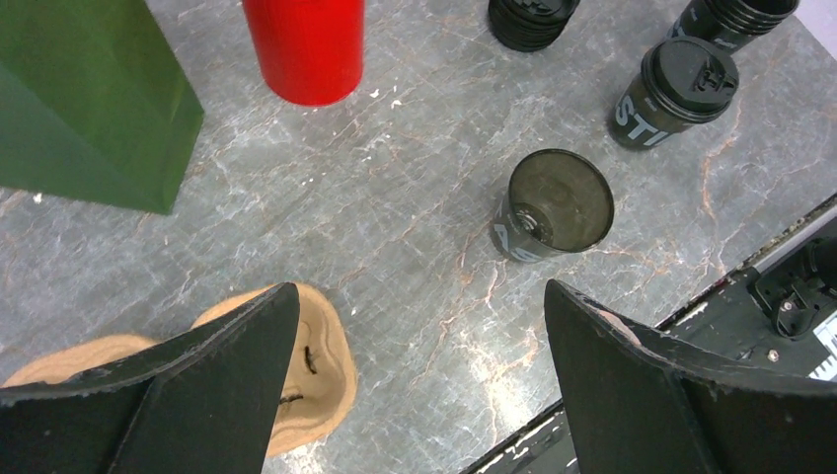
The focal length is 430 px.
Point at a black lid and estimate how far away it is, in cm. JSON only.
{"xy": [696, 71], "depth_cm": 39.1}
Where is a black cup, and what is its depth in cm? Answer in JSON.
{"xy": [678, 94], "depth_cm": 37.6}
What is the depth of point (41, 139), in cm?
26.2
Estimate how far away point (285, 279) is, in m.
0.376
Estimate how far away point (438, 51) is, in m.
0.478
